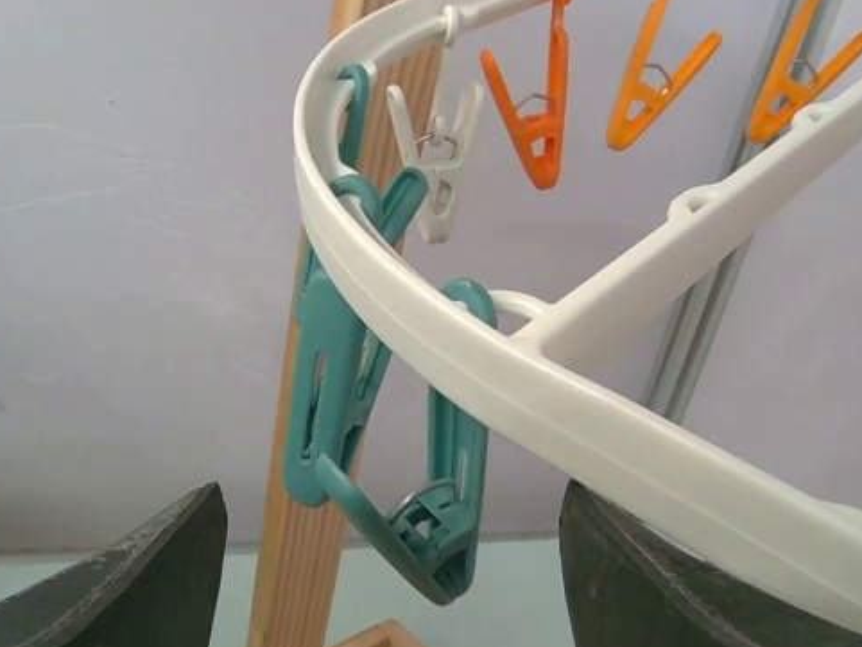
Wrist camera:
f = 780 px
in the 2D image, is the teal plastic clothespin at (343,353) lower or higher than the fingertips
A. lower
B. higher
B
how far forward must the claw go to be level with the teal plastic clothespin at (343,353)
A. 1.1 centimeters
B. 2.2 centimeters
B
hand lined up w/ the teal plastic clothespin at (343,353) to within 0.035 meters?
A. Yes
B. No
A
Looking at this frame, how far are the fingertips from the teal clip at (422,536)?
1.3 centimeters
